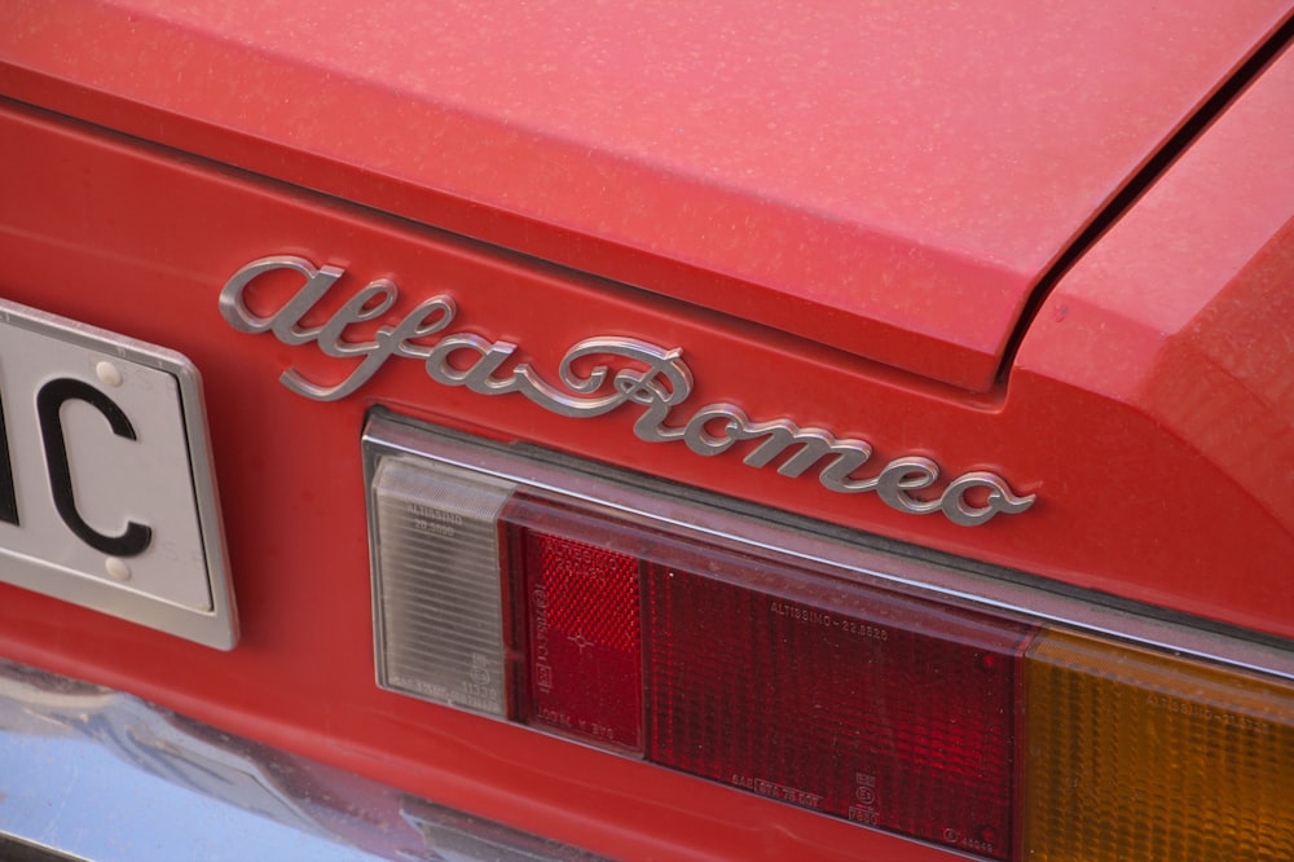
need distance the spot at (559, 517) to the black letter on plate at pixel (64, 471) roughly 20.7 cm
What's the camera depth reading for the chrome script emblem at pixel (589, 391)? I'd estimate 93.5 cm.
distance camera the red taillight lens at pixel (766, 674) Depth: 95.9 cm.
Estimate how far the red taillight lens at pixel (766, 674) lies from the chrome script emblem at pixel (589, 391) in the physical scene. approx 12.1 cm
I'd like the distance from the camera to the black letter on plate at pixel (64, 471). That's 103.4 cm.
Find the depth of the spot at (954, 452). Depth: 90.0 cm.
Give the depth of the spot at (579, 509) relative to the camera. Close to 95.8 cm.
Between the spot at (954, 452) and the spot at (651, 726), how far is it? The distance is about 16.8 cm.
